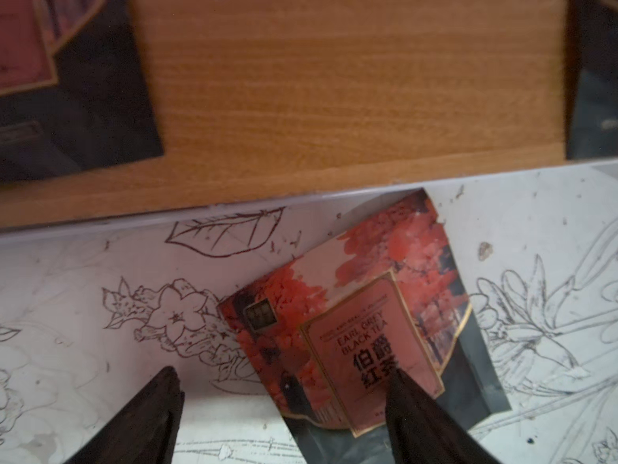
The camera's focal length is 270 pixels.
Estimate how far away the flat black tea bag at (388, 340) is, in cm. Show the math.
Actual size: about 7.8 cm
Edge pixels: (275, 403), (468, 296)
Size in the image = sqrt((468 - 275)^2 + (403 - 296)^2) = 221 px
Depth = focal length * actual size / size in the image = 270 * 7.8 / 221 = 9.5 cm
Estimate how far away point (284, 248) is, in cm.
9.0
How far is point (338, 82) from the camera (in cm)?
7.0
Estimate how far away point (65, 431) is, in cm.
9.7
